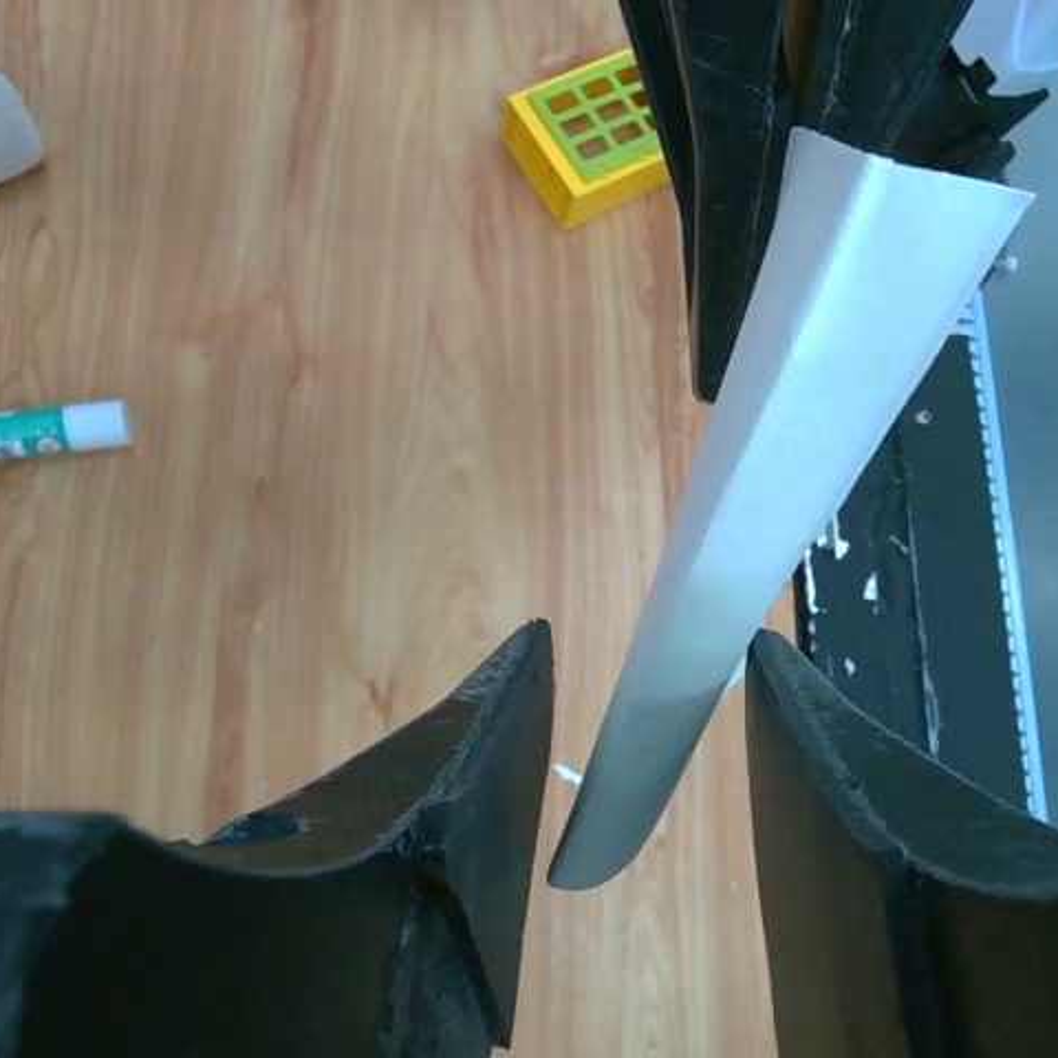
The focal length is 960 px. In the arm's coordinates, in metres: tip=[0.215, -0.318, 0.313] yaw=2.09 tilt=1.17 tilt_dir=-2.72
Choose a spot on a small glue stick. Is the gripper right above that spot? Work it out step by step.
Small glue stick: at (45, 430)
Where the gripper would land: (647, 649)
Offset right in the image ≈ -0.196 m
Offset up in the image ≈ 0.123 m
Image right, in the arm's axes = (cos(yaw), sin(yaw)) = (cos(2.09), sin(2.09)) = (-0.496, 0.868)
Image up, in the arm's axes = (-sin(yaw), cos(yaw)) = (-0.868, -0.496)
Move = offset right · image right + offset up · image up = -0.196 · (-0.496, 0.868) + 0.123 · (-0.868, -0.496) = (-0.010, -0.231) m
Target = tip + move = (0.215, -0.318) + (-0.010, -0.231) = (0.205, -0.549) m
Length of the move = √((-0.010)² + (-0.231)²) = 0.231 m
Lined up (within 0.02 m)? 0.231 ≥ 0.02, so no
